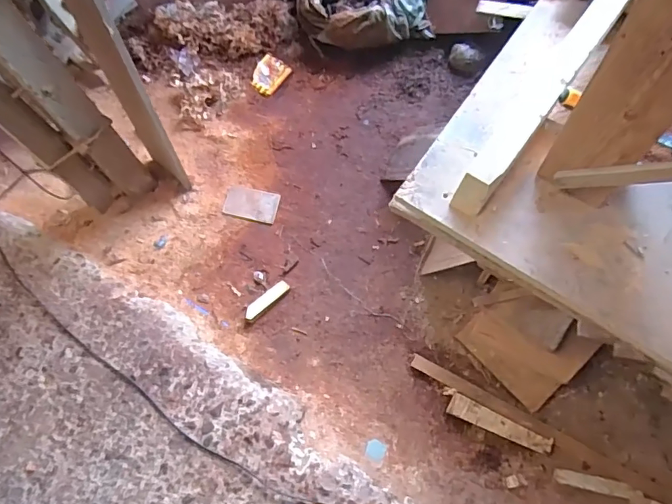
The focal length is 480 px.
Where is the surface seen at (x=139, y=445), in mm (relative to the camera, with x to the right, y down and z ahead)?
(-515, 505, 1252)

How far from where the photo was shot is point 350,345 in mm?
1463

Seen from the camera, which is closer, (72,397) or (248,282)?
(72,397)

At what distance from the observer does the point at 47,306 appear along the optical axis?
4.529ft

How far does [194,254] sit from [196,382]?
1.423 ft

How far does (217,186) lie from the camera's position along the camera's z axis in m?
1.631

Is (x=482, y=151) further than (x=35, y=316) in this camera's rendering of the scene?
No

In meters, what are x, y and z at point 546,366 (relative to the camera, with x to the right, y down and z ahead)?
(0.564, 0.307, 1.281)

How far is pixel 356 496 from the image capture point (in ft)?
3.954

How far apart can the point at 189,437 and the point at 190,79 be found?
120.2 cm

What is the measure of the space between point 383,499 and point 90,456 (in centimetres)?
76.8

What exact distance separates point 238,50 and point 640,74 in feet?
5.078

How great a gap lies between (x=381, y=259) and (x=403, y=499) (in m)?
0.694

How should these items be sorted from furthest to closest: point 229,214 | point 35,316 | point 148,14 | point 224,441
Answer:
point 148,14 > point 229,214 > point 35,316 > point 224,441

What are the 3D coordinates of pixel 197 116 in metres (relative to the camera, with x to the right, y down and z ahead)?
(-0.495, -0.486, 1.712)

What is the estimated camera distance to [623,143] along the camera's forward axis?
587 mm

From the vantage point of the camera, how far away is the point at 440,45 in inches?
66.31

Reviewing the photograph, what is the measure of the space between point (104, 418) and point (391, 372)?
802 mm

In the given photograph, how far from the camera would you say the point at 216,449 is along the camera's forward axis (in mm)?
1238

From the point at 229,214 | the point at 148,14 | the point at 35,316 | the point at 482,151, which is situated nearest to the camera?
the point at 482,151

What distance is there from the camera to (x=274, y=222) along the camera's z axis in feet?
5.296

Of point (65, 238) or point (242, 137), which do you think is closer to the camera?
point (65, 238)

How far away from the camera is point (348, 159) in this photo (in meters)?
1.662
